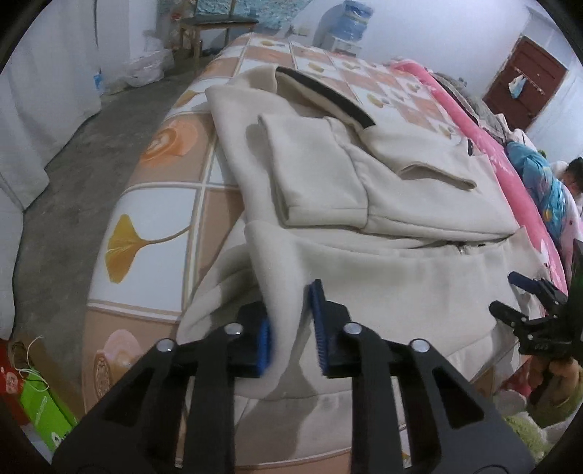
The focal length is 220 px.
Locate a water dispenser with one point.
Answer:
(349, 22)

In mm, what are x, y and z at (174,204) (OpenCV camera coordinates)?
(-86, -20, 145)

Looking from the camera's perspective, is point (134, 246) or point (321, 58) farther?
point (321, 58)

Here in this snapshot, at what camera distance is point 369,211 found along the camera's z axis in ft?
0.525

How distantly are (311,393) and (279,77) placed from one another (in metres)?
0.273

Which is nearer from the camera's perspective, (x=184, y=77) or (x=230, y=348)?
(x=230, y=348)

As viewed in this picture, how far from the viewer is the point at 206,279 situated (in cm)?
11.7

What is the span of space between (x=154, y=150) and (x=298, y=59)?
36.8 cm

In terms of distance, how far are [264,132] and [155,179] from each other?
98mm

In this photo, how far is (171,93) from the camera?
96.3 centimetres

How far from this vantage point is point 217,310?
0.372 feet

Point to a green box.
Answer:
(39,412)

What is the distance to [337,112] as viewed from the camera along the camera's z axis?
207 mm

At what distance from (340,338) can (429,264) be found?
132mm

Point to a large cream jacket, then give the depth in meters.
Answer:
[364, 175], 0.173 meters

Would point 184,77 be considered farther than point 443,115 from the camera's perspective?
Yes

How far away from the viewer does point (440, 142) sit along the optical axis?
0.813 feet

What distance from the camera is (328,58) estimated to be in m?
0.419

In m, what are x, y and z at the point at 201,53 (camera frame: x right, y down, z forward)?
(-0.746, -1.463, 1.281)

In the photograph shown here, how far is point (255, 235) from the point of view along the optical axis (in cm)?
11.0

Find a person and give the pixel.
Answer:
(573, 175)
